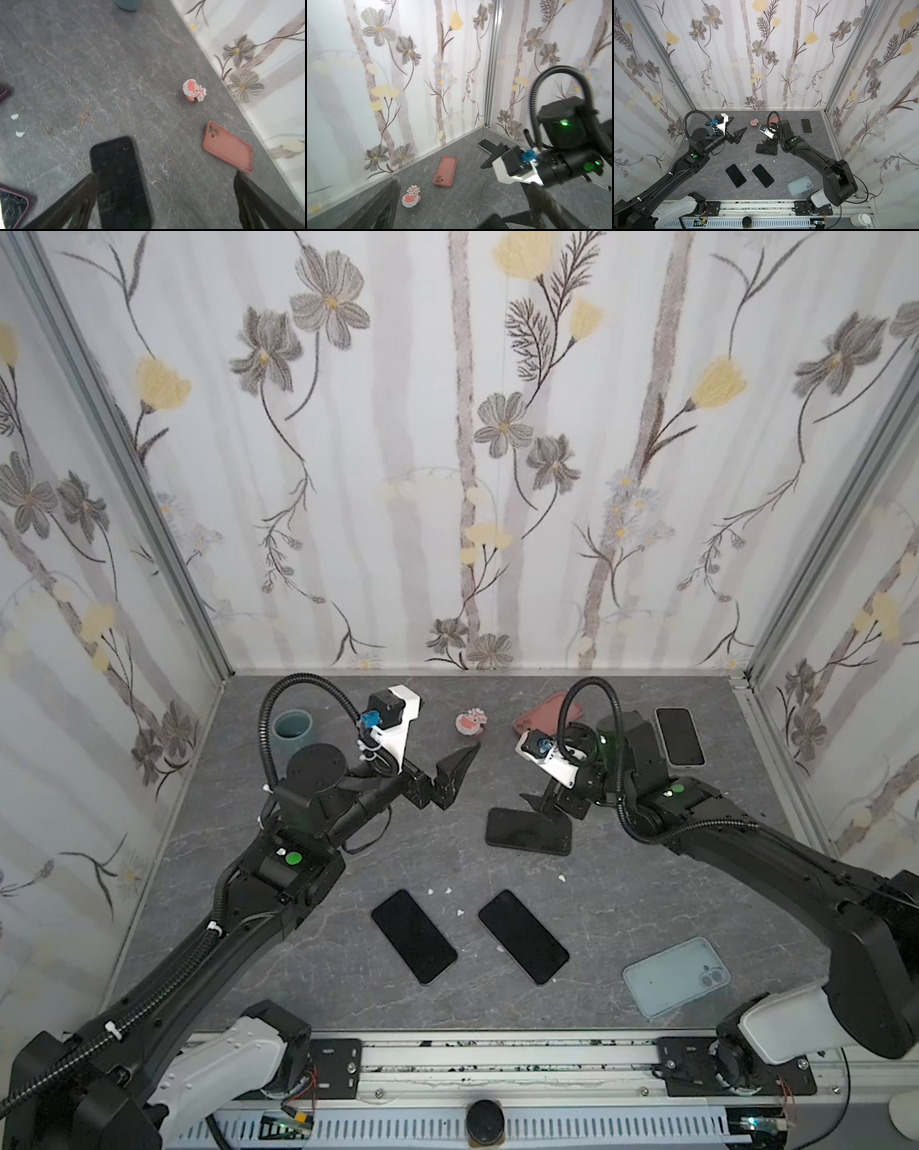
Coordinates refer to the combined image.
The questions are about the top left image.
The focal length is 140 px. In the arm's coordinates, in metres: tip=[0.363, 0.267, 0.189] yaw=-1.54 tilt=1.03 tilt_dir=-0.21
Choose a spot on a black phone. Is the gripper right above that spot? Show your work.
Black phone: pixel (121, 180)
Where the gripper would land: (126, 184)
Offset right in the image ≈ -0.009 m
Offset up in the image ≈ 0.006 m
Image right, in the arm's axes = (cos(yaw), sin(yaw)) = (cos(-1.54), sin(-1.54)) = (0.031, -1.000)
Image up, in the arm's axes = (-sin(yaw), cos(yaw)) = (1.000, 0.031)
Move = offset right × image right + offset up × image up = -0.009 × (0.031, -1.000) + 0.006 × (1.000, 0.031) = (0.006, 0.009) m
Goal = tip + move = (0.363, 0.267) + (0.006, 0.009) = (0.369, 0.276) m
Distance to move = √(0.006² + 0.009²) = 0.011 m
Lined up (within 0.02 m)? 0.011 < 0.02, so yes
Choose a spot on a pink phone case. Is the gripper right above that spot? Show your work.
Pink phone case: pixel (227, 147)
Where the gripper would land: (126, 184)
Offset right in the image ≈ 0.249 m
Offset up in the image ≈ 0.077 m
Image right, in the arm's axes = (cos(yaw), sin(yaw)) = (cos(-1.54), sin(-1.54)) = (0.031, -1.000)
Image up, in the arm's axes = (-sin(yaw), cos(yaw)) = (1.000, 0.031)
Move = offset right × image right + offset up × image up = 0.249 × (0.031, -1.000) + 0.077 × (1.000, 0.031) = (0.085, -0.247) m
Goal = tip + move = (0.363, 0.267) + (0.085, -0.247) = (0.448, 0.020) m
Distance to move = √(0.085² + (-0.247)²) = 0.261 m
Lined up (within 0.02 m)? 0.261 ≥ 0.02, so no
